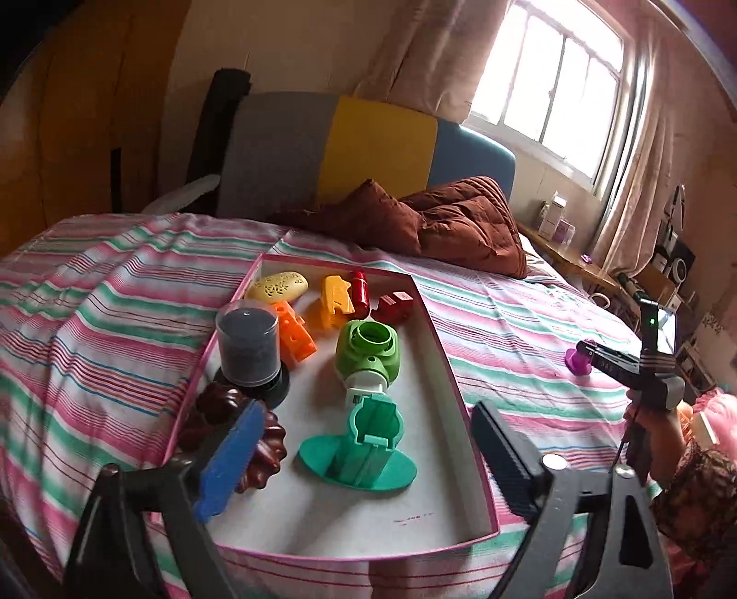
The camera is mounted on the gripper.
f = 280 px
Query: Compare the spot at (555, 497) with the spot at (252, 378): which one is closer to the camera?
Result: Between the spot at (555, 497) and the spot at (252, 378), the lens is nearest to the spot at (555, 497).
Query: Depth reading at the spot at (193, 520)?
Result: The z-distance from the camera to the spot at (193, 520) is 4.4 cm.
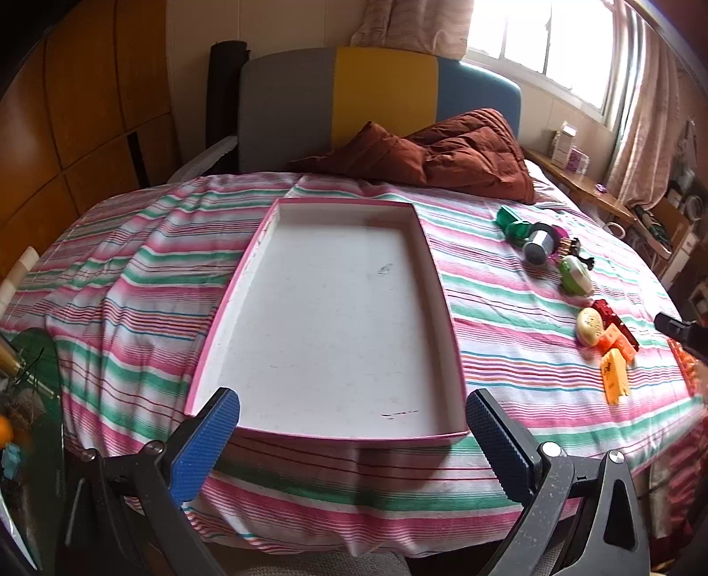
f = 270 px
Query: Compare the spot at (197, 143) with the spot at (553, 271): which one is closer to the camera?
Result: Between the spot at (197, 143) and the spot at (553, 271), the lens is nearest to the spot at (553, 271).
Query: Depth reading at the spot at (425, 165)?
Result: The z-distance from the camera to the spot at (425, 165) is 44.6 cm.
